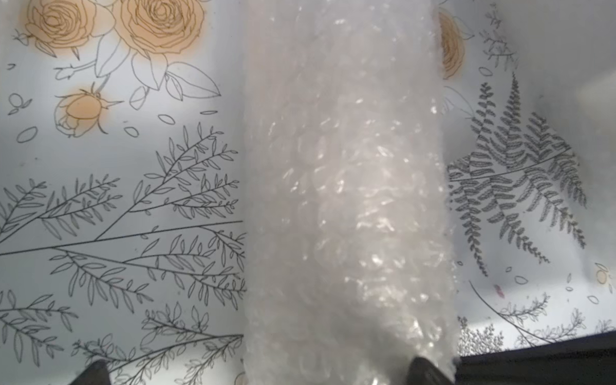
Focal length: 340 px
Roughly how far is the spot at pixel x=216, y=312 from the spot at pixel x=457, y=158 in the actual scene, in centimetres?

about 14.6 centimetres

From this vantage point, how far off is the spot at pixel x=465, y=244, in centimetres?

about 19.8 centimetres

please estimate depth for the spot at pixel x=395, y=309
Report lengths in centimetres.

about 10.3 centimetres

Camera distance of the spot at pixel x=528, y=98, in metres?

about 0.226 metres

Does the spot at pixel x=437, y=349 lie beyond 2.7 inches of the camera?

yes

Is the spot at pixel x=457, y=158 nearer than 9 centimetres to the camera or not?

no

